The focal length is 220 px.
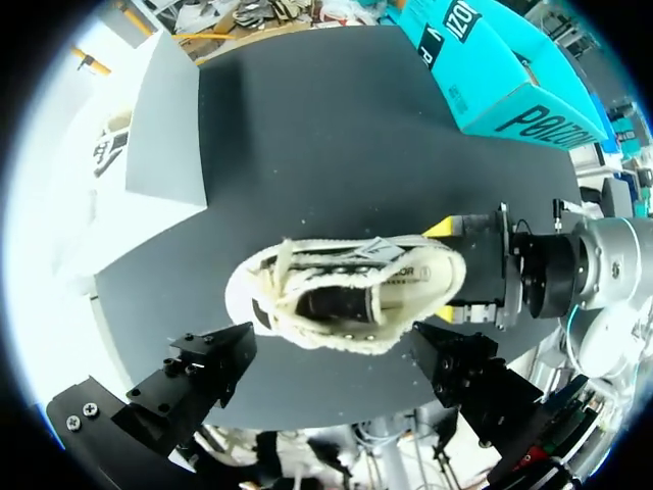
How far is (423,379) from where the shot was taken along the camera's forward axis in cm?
26.5

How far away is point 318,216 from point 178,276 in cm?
22.1

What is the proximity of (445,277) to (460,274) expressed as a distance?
0.018 meters

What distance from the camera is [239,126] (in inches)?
9.49

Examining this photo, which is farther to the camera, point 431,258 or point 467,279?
point 467,279

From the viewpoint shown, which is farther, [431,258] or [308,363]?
[308,363]

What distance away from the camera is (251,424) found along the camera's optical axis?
273mm

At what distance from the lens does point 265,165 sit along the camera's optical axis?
9.67 inches

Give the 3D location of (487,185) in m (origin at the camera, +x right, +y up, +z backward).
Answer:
(0.229, 0.096, -0.248)

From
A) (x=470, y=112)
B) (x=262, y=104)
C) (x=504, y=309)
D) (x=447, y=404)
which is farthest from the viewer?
(x=262, y=104)

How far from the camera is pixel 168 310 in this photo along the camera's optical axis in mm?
257

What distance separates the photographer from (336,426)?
0.886 ft

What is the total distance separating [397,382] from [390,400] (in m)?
0.040

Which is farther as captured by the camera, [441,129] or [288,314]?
[441,129]

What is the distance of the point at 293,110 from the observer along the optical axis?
0.241 m

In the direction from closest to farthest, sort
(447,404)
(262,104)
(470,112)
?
1. (447,404)
2. (470,112)
3. (262,104)

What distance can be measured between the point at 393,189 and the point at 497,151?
21.0 centimetres

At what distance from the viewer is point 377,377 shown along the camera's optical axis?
0.263 meters

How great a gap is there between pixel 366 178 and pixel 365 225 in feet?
0.188

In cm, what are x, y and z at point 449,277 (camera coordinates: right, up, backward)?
(12.9, -2.9, -21.2)

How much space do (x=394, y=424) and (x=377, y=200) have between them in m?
1.098

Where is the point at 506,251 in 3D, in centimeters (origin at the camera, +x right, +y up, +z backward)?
(17.3, -0.1, -16.3)

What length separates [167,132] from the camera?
0.164 m
